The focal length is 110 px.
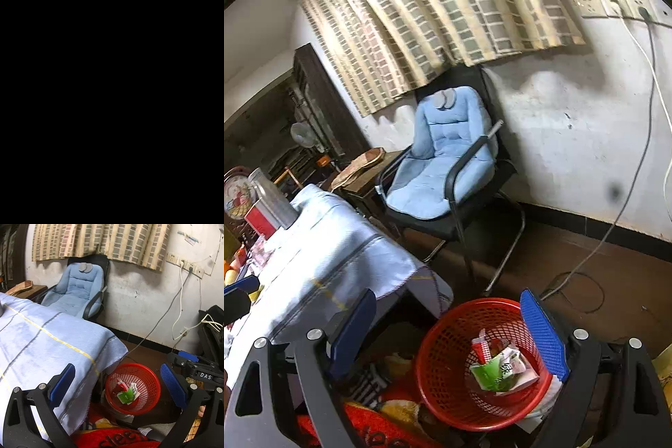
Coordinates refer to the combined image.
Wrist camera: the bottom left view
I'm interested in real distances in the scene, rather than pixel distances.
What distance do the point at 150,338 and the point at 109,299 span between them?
62.4cm

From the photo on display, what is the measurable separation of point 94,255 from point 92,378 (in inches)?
37.25

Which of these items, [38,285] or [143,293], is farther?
[38,285]

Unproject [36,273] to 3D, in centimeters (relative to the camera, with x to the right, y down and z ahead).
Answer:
(-110.0, -87.7, 103.2)

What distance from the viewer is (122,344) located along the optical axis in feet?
0.901

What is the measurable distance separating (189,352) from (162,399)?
67.6cm

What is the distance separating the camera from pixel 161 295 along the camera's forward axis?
79.8 cm

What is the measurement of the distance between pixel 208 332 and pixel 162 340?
0.574m

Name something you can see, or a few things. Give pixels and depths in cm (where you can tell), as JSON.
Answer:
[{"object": "round red plastic mesh basket", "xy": [150, 394]}, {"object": "padded pale-blue office chair", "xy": [80, 293], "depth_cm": 89.0}, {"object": "light-blue woven cloth", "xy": [37, 344], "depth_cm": 19.1}]

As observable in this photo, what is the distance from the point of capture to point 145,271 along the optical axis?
72.0 cm

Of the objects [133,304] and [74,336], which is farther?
[133,304]

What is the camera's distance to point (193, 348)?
1.005 metres

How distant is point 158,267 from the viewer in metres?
0.559

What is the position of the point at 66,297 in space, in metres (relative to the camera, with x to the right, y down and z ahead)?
(-0.429, -0.356, 0.888)

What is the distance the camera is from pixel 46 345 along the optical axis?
193mm

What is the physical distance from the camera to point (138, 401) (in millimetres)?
449

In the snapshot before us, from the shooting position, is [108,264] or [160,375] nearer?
[108,264]

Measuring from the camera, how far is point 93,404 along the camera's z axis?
15.13 inches
